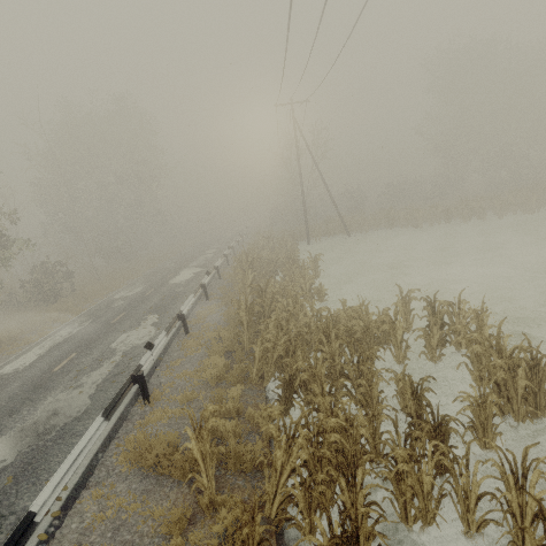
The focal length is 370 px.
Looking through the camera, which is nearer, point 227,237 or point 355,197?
point 355,197

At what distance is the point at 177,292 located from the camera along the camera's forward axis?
22162 mm

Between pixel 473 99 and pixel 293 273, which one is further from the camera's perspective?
pixel 473 99

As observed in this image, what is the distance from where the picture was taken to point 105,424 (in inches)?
320

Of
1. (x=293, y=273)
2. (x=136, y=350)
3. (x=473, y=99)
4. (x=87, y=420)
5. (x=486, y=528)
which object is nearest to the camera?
(x=486, y=528)

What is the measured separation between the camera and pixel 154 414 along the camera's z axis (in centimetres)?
910

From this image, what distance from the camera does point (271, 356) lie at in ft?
32.5

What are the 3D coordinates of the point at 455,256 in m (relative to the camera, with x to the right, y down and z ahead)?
(10.26, -0.91, 20.37)

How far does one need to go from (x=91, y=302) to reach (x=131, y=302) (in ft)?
19.3

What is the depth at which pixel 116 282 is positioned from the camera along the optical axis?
31.5 metres

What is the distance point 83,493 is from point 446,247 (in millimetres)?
22056

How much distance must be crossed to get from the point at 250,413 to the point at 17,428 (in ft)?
20.1

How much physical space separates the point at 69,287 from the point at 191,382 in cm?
2715

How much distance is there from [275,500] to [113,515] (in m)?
2.83

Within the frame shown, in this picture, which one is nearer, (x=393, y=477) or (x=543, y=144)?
(x=393, y=477)

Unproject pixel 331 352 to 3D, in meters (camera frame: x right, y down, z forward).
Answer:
(1.48, 1.99, 9.25)

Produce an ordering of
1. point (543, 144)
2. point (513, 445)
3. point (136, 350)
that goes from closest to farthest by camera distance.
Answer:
1. point (513, 445)
2. point (136, 350)
3. point (543, 144)

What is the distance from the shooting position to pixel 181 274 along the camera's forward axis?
93.1ft

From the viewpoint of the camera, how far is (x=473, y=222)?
28.3 metres

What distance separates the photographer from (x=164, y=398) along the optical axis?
1010cm

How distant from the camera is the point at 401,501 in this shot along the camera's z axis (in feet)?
16.9
